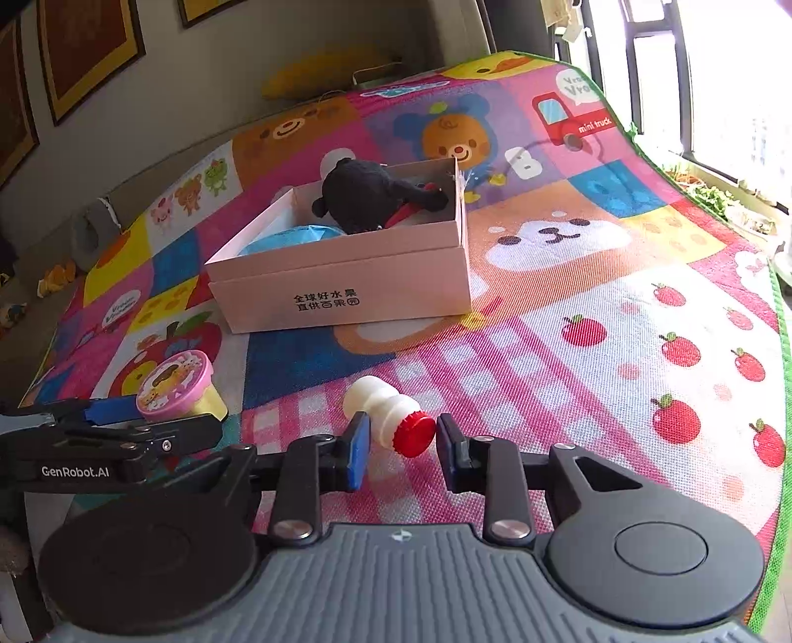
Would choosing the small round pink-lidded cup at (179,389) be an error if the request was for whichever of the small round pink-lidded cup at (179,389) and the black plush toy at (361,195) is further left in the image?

no

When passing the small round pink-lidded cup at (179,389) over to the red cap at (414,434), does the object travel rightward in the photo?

yes

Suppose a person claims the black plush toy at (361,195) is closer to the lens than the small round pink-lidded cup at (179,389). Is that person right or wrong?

wrong

